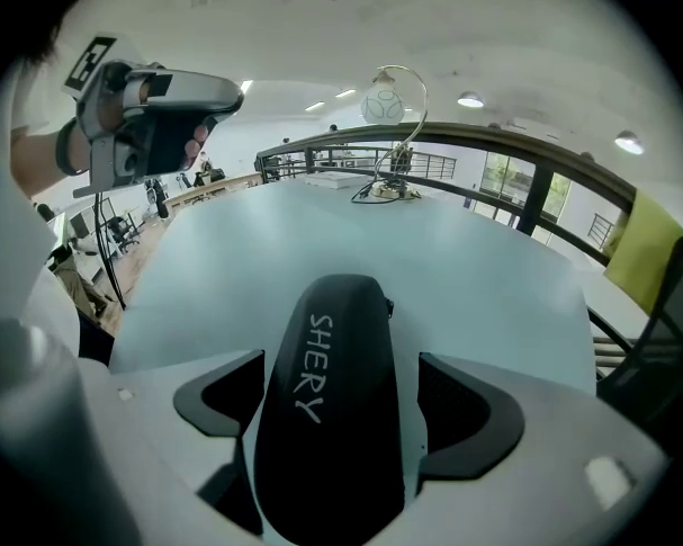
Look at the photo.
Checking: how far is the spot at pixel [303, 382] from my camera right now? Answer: 8 cm
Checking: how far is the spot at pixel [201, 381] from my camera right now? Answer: 6 cm
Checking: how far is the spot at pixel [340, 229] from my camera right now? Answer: 29 cm
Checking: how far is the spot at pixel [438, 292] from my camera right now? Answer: 17 cm
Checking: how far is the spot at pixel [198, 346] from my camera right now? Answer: 11 cm
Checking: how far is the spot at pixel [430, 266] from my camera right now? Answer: 20 cm
